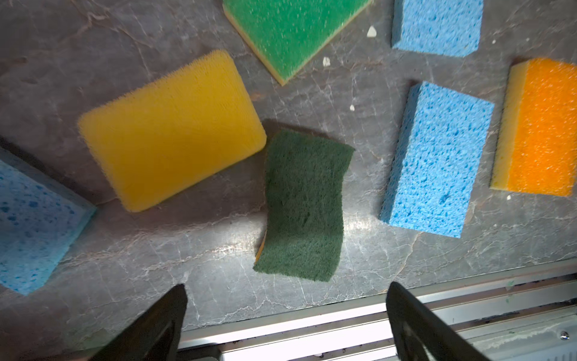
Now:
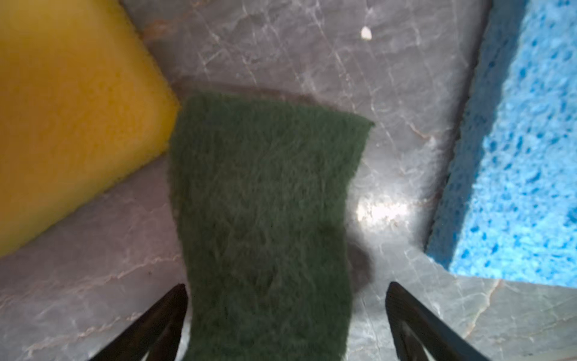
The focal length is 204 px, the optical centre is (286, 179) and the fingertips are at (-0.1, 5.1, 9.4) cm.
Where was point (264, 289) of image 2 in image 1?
[302, 224]
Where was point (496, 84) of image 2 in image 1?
[407, 137]
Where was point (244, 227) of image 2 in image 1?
[296, 191]
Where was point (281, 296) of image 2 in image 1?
[310, 228]
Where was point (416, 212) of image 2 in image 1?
[374, 196]
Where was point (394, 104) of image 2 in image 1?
[364, 141]
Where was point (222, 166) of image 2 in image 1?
[290, 163]
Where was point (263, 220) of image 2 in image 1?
[305, 189]
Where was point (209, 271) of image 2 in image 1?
[279, 212]
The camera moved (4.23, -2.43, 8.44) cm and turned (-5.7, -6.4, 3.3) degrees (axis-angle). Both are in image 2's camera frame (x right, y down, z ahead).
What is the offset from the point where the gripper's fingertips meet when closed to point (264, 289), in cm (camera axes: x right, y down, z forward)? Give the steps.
In image 1: (302, 224)
Lens distortion: small
Without the rotation = (302, 224) rotated by (5.7, 6.4, -3.3) degrees = (327, 202)
Shift in y = 202 − 289 = -87 px
Pixels from centre = 202 − 179 = 23 px
Depth = (focal length × move down − pixels from centre × move ahead) / shift = (204 × (-2.43) − 23 × 8.44) / (-87) = (-495.72 − 194.12) / (-87) = -689.84 / (-87) = 7.9 cm
Right of the camera ≈ -0.9 cm
Down from the camera ≈ 4.0 cm
From the fingertips = (right, down, depth) − fingertips = (-0.9, 4.0, 7.9) − (-0.1, 5.1, 9.4) = (-0.8, -1.1, -1.5) cm
If I closed now, would that point be between the fingertips? maybe
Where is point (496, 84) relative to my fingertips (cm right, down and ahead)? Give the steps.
In image 1: (407, 137)
Lens distortion: small
Without the rotation = (407, 137) rotated by (5.7, 6.4, -3.3) degrees = (441, 103)
Shift in x = 441 − 496 = -55 px
Pixels from centre = 441 − 286 = 155 px
Depth = (focal length × move right − pixels from centre × move ahead) / shift = (204 × 4.23 − 155 × 8.44) / (-55) = (862.92 − 1308.2) / (-55) = -445.28 / (-55) = 8.1 cm
Right of the camera ≈ 8.5 cm
Down from the camera ≈ -3.5 cm
From the fingertips = (right, down, depth) − fingertips = (8.5, -3.5, 8.1) − (-0.1, 5.1, 9.4) = (8.6, -8.6, -1.3) cm
If I closed now, would that point be between the fingertips? no
